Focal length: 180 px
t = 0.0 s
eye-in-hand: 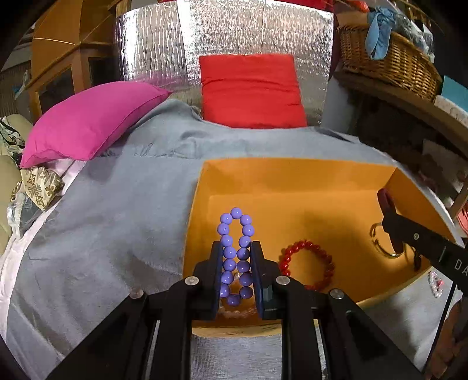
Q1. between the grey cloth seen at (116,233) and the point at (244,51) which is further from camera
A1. the point at (244,51)

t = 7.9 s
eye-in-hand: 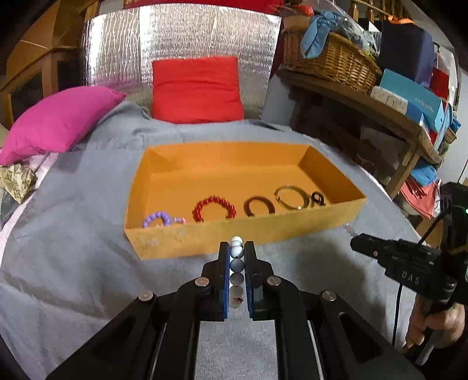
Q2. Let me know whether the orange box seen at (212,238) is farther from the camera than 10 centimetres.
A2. Yes.

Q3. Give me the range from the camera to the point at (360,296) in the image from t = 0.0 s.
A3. That's 13.6 centimetres.

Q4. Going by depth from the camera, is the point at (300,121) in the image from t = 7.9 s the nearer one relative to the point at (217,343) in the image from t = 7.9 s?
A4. No.

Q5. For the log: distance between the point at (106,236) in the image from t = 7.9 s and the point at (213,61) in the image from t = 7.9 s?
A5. They're about 83.8 centimetres apart.

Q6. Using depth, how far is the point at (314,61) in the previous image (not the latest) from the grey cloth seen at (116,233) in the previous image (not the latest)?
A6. Estimated: 95.9 centimetres.

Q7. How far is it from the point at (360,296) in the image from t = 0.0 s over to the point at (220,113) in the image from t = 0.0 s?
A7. I'd say 61.5 centimetres.

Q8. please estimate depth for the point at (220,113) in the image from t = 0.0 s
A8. 56.4 centimetres or so.

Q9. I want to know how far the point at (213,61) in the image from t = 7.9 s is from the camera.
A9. 65.6 centimetres, roughly.

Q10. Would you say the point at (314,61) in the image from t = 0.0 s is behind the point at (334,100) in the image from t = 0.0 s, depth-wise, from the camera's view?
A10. No.

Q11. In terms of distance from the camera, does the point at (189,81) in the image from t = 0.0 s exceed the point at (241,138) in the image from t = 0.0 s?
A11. Yes.

